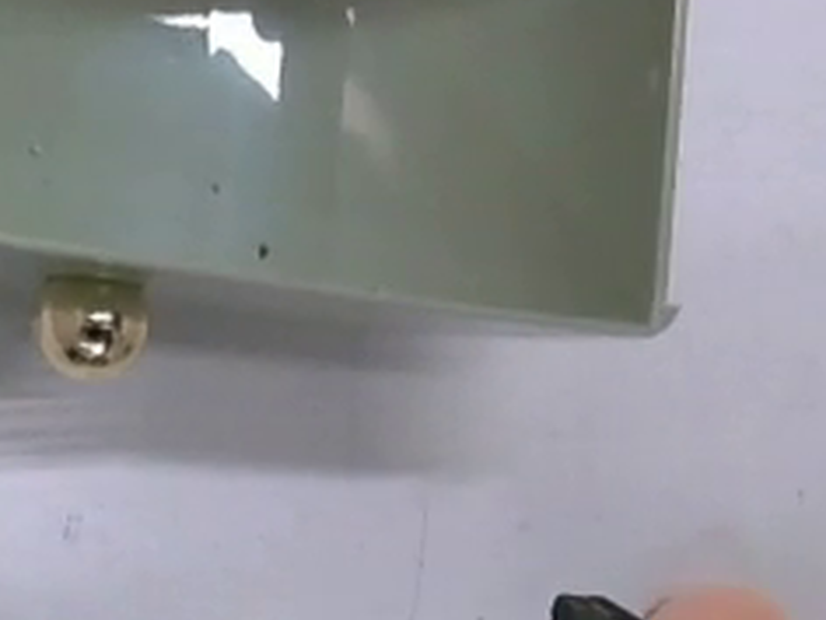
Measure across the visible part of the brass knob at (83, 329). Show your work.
Actual span ~ 2.0 cm
Edge pixels: (36, 329), (145, 329)
Apparent span = 145 - 36 = 109 px
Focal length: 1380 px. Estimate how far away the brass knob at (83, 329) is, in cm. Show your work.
Depth = focal length * actual span / apparent span = 1380 * 2.0 / 109 = 25.3 cm
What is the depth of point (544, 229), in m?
0.293
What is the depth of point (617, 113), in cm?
27.9
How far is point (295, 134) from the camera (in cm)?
33.8
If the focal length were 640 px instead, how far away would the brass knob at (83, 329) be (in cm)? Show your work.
Depth = focal length * actual span / apparent span = 640 * 2.0 / 109 = 11.7 cm
